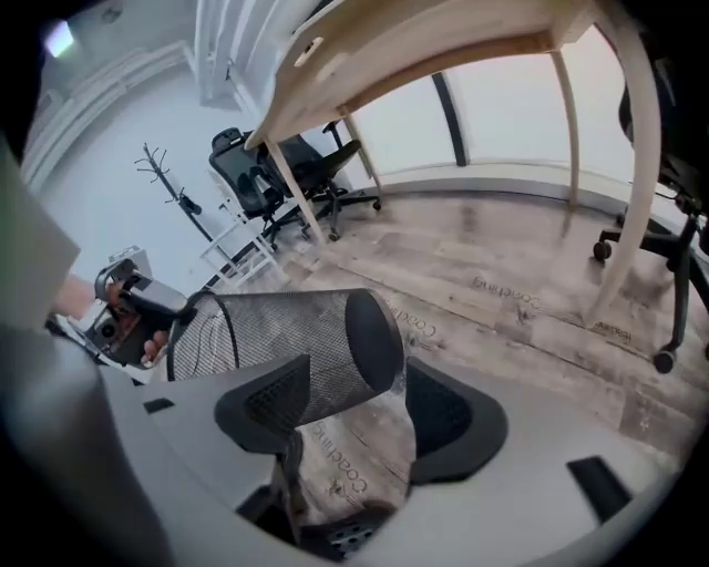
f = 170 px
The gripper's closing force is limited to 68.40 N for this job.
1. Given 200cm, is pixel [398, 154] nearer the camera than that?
Yes
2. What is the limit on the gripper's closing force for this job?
The closing force is limited to 68.40 N.
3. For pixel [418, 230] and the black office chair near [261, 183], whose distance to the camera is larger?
black office chair near [261, 183]
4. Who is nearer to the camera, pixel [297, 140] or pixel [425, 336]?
pixel [425, 336]
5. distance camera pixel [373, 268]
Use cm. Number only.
69.4
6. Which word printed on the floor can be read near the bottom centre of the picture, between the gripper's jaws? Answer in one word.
Coaching
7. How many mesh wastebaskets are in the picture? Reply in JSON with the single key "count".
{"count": 1}
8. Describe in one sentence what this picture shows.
A fisheye view from a gripper shows a black mesh wastebasket tipped on its side between the jaws, with a wooden desk, office chairs and a coat stand in a white-walled room behind it.
